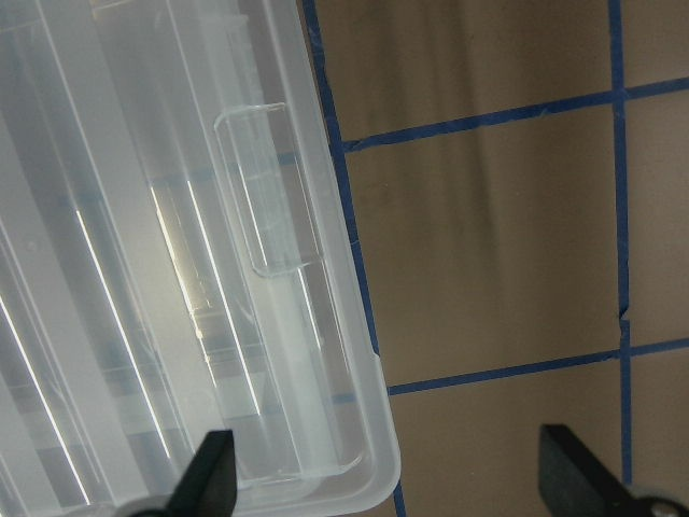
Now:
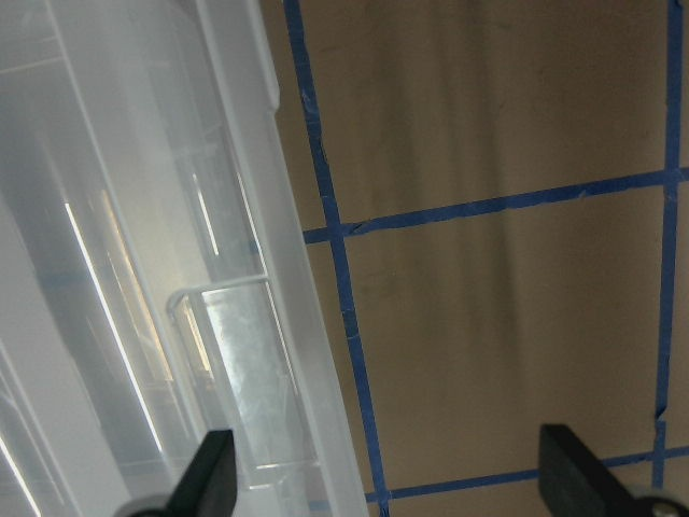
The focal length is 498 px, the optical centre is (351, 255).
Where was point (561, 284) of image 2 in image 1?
[529, 193]
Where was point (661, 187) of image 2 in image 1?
[610, 106]
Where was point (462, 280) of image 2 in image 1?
[445, 190]
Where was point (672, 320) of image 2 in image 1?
[627, 225]
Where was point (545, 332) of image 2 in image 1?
[518, 237]
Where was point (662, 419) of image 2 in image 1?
[625, 318]
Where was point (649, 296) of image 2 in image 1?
[606, 203]
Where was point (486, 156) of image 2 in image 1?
[461, 80]
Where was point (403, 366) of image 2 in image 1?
[397, 269]
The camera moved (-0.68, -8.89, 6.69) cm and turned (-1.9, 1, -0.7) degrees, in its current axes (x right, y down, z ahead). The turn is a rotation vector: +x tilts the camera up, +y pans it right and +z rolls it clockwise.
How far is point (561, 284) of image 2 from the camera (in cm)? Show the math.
Match in image 1: (529, 193)
Lens distortion: small
With the camera's turn undone = (529, 193) rotated by (1.9, -1, 0.7) degrees = (521, 179)
Parallax in y = 179 - 284 = -105 px
Pixels from centre = 179 - 255 = -76 px
Depth = (focal length × move down - pixels from centre × move ahead) / parallax = (498 × (-8.89) - (-76) × 6.69) / (-105) = (-4427.22 - (-508.44)) / (-105) = -3918.78 / (-105) = 37.3 cm
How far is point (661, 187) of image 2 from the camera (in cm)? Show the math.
Match in image 1: (610, 106)
Lens distortion: small
With the camera's turn undone = (610, 106) rotated by (1.9, -1, 0.7) degrees = (604, 92)
Parallax in y = 92 - 187 = -95 px
Pixels from centre = 92 - 255 = -163 px
Depth = (focal length × move down - pixels from centre × move ahead) / parallax = (498 × (-8.89) - (-163) × 6.69) / (-95) = (-4427.22 - (-1090.47)) / (-95) = -3336.75 / (-95) = 35.1 cm
